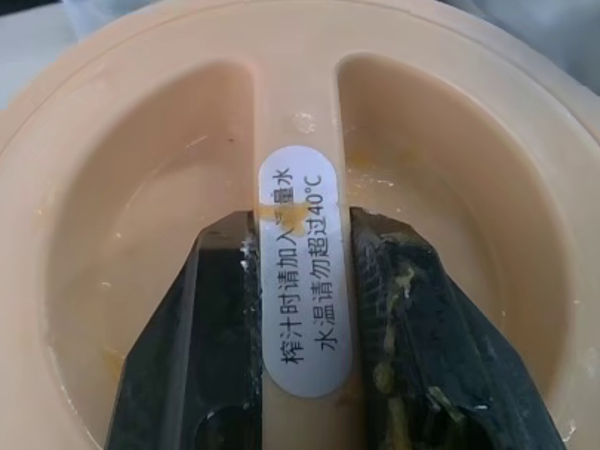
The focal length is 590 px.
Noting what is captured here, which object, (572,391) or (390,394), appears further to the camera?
(572,391)

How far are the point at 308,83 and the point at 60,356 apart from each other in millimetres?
65

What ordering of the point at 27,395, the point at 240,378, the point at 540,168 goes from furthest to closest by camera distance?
the point at 540,168, the point at 27,395, the point at 240,378

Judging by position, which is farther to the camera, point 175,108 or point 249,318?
point 175,108

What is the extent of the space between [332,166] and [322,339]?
3.1cm

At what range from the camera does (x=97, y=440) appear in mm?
88

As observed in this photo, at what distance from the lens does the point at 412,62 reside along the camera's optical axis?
117mm

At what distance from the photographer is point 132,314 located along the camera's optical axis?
11.3 centimetres

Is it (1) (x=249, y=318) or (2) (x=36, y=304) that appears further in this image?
(2) (x=36, y=304)

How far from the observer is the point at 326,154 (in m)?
0.100

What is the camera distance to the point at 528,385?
6.6 cm

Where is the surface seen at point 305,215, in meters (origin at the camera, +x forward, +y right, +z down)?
(0.092, 0.001, -0.002)

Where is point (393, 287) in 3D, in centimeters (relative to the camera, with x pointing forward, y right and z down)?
(7.2, 1.1, 0.7)

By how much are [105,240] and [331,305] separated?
51 millimetres

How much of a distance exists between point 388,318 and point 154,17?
91mm

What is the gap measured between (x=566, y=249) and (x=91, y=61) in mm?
99

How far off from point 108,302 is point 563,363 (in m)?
0.077

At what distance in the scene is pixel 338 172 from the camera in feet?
0.322

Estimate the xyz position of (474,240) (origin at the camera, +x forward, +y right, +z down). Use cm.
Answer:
(12.0, 3.4, 0.3)

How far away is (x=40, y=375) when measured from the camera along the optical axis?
90 millimetres

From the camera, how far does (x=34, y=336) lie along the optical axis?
0.091 m

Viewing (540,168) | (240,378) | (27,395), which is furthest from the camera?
(540,168)

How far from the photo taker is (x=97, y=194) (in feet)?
0.358
